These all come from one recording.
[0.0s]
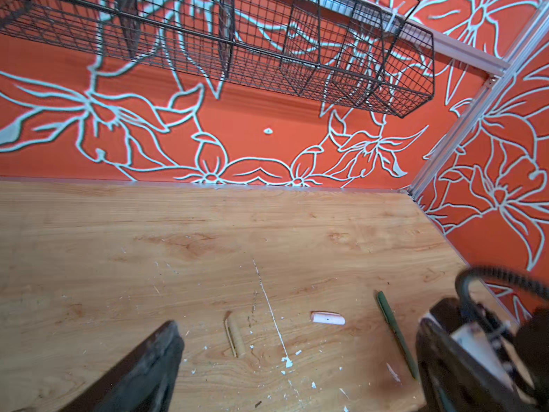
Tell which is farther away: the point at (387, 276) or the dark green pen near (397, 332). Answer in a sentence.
The point at (387, 276) is the more distant one.

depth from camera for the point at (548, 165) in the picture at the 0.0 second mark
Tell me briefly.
Close to 0.490 m.

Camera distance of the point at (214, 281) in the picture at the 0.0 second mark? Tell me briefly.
Looks like 0.413 m.

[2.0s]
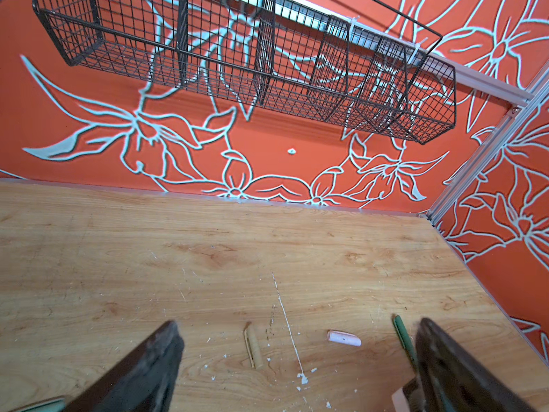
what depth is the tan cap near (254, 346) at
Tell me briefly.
Roughly 0.369 m from the viewpoint.

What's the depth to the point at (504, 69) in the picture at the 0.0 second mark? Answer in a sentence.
The camera is 0.540 m from the point at (504, 69) in the picture at the 0.0 second mark.

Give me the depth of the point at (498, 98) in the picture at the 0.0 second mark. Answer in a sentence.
The camera is 0.577 m from the point at (498, 98) in the picture at the 0.0 second mark.

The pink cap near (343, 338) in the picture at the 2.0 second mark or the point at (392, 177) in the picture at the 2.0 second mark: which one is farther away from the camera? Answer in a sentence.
I think the point at (392, 177) in the picture at the 2.0 second mark.

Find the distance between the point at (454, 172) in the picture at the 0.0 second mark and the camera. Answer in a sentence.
I'd say 0.695 m.

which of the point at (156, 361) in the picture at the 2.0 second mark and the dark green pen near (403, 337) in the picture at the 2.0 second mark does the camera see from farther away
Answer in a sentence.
The dark green pen near (403, 337) in the picture at the 2.0 second mark is more distant.

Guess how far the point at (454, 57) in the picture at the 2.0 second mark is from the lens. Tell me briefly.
Close to 0.468 m.

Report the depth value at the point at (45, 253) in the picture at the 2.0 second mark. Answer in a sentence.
It's 0.406 m away.

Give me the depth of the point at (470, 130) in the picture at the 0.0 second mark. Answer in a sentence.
It's 0.645 m away.

